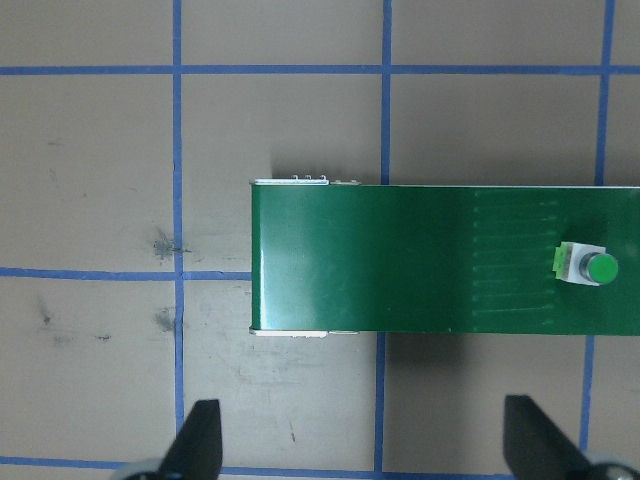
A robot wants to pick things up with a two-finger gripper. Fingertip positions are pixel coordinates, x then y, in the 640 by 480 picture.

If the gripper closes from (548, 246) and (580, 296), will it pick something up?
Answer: No

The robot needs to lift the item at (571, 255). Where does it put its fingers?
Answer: [[541, 253], [624, 270]]

